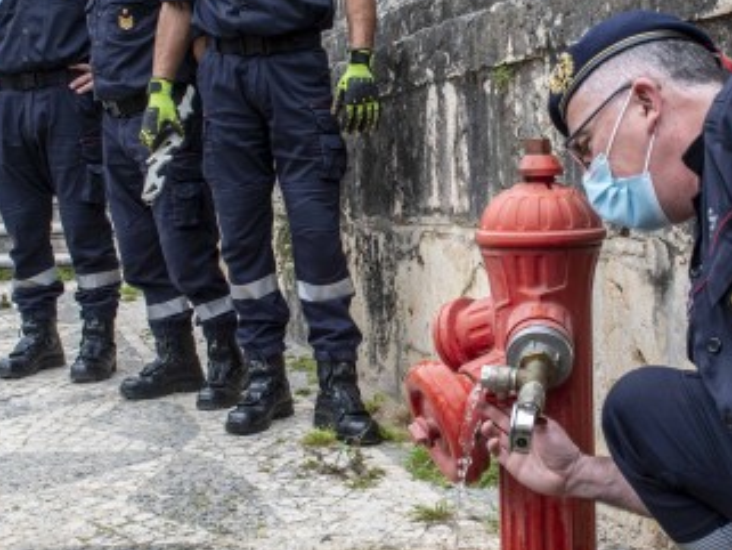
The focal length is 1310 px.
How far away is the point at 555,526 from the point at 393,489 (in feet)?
4.50

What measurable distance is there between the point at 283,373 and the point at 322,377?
272 millimetres

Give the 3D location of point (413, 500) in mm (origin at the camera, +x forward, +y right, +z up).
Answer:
(3894, 144, -667)

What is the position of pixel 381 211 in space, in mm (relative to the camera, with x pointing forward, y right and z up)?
(5185, 66, 253)

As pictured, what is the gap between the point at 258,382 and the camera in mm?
4891

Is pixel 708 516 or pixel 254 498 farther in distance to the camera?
pixel 254 498

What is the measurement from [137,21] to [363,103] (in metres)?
1.50

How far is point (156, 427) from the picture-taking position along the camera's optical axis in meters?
5.03

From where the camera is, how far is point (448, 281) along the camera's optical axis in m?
4.53

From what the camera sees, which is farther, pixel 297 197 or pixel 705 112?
pixel 297 197

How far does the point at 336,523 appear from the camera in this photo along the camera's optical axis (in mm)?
3714

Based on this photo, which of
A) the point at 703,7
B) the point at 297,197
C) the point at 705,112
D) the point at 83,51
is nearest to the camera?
the point at 705,112

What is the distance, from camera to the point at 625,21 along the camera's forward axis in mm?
2095

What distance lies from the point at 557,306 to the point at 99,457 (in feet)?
8.21

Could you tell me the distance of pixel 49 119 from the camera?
607 cm

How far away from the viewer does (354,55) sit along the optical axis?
4.54 m

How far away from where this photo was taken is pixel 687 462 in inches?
86.2

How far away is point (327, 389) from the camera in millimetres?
4759

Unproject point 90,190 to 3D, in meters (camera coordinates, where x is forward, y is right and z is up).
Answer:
(6.16, -1.26, 0.39)

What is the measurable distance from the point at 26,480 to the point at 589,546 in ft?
7.42

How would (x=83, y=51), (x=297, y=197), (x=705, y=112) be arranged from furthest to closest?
(x=83, y=51)
(x=297, y=197)
(x=705, y=112)

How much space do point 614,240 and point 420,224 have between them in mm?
1450

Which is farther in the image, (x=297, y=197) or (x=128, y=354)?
(x=128, y=354)
